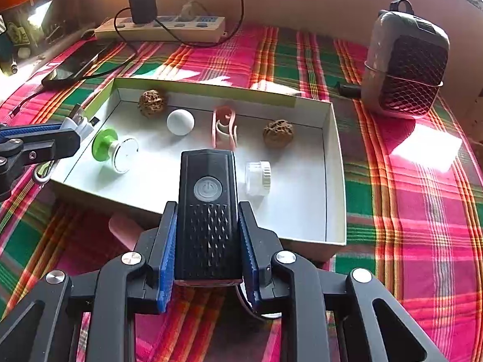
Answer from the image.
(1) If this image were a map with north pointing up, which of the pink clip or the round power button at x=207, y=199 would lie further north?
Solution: The pink clip.
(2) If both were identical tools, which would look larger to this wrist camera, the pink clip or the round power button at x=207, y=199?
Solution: The round power button.
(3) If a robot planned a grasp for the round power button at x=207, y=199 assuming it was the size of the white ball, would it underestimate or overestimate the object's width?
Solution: Overestimate.
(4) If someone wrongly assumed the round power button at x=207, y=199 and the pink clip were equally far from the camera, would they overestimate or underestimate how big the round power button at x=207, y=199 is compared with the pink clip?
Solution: Overestimate.
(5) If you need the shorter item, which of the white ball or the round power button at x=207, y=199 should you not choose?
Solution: The white ball.
